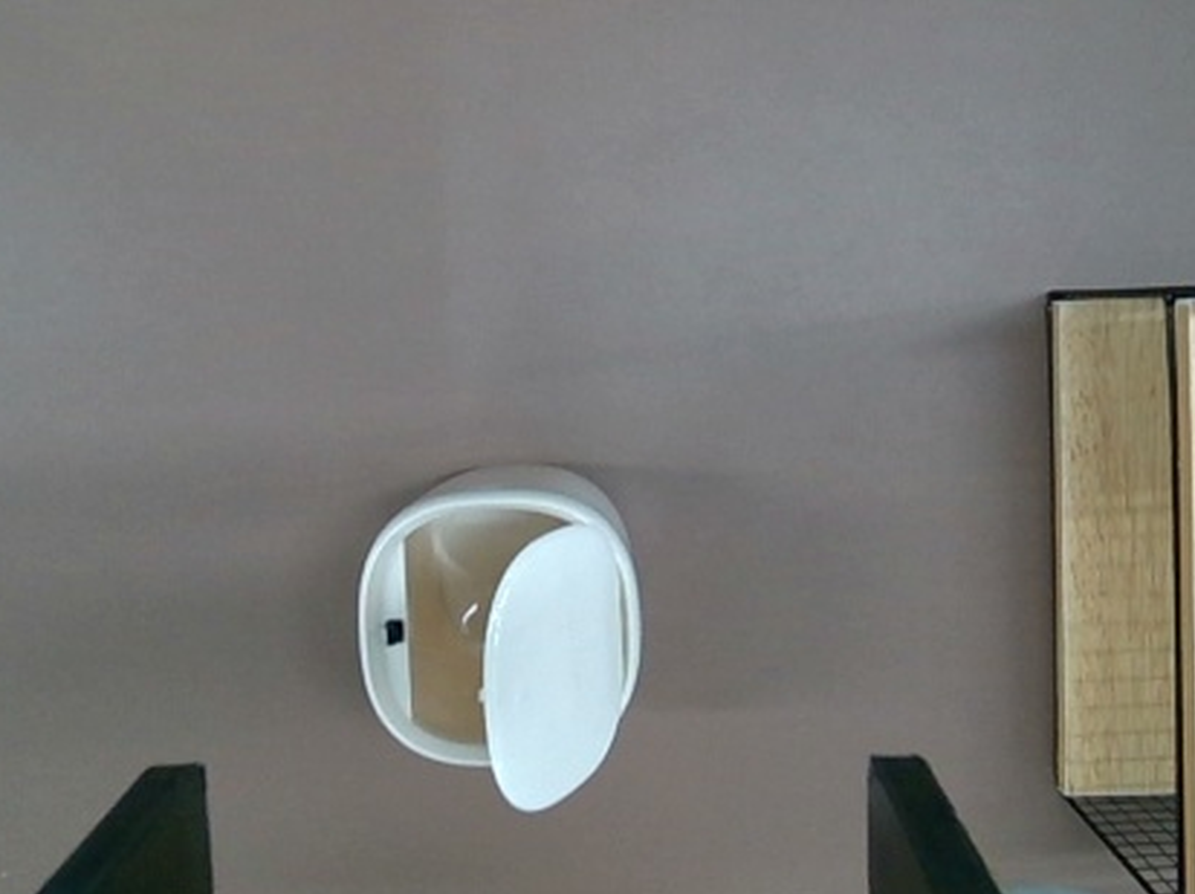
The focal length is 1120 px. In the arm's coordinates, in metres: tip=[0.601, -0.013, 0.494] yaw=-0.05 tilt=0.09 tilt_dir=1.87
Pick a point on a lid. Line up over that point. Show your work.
Lid: pixel (554, 635)
Spot straight below the gripper: (635, 418)
Offset right in the picture ≈ -0.036 m
Offset up in the picture ≈ -0.089 m
Picture right, in the arm's axes = (cos(yaw), sin(yaw)) = (cos(-0.05), sin(-0.05)) = (0.999, -0.050)
Picture up, in the arm's axes = (-sin(yaw), cos(yaw)) = (0.050, 0.999)
Move = offset right × picture right + offset up × picture up = -0.036 × (0.999, -0.050) + (-0.089) × (0.050, 0.999) = (-0.040, -0.087) m
Target = tip + move = (0.601, -0.013) + (-0.040, -0.087) = (0.561, -0.100) m
Distance to move = √((-0.040)² + (-0.087)²) = 0.096 m
Lined up already (within 0.02 m)? 0.096 ≥ 0.02, so no
